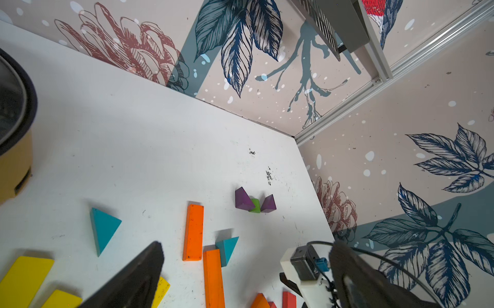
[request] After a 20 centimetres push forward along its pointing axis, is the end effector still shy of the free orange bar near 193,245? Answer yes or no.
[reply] No.
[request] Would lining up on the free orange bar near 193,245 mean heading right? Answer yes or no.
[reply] No.
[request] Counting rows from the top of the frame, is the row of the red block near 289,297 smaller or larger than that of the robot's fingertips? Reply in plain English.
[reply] The row number is larger for the red block near 289,297.
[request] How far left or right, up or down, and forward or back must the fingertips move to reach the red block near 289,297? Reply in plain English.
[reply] The three-part move needed to put the fingertips on the red block near 289,297 is 9.5 centimetres right, 35.3 centimetres down and 13.9 centimetres forward.
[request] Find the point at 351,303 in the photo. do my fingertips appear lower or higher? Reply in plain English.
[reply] The fingertips are higher in the photo.
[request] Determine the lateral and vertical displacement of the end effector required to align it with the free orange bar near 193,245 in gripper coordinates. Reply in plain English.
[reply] The alignment correction needed for the free orange bar near 193,245 in gripper coordinates is 9.2 centimetres left and 18.8 centimetres down.
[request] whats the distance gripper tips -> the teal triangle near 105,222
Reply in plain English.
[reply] The gap between the jaw tips and the teal triangle near 105,222 is about 23.4 centimetres.
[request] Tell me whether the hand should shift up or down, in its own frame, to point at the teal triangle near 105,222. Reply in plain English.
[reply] In gripper coordinates, the vertical direction toward the teal triangle near 105,222 is down.
